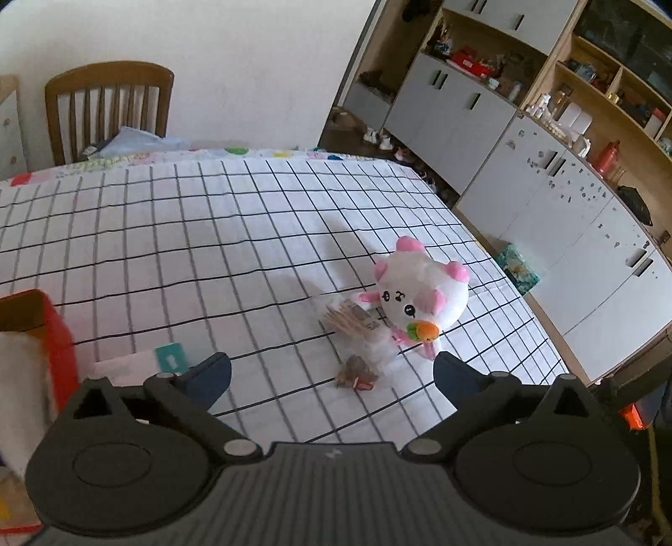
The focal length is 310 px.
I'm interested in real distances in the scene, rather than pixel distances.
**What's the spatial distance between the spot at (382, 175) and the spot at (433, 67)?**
About 83.0 inches apart.

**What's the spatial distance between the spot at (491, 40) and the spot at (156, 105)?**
About 97.7 inches apart.

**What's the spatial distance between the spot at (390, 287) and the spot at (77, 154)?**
About 43.5 inches apart.

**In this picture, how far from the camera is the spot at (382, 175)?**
About 23.7 inches from the camera.

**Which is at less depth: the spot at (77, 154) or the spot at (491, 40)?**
The spot at (77, 154) is closer.

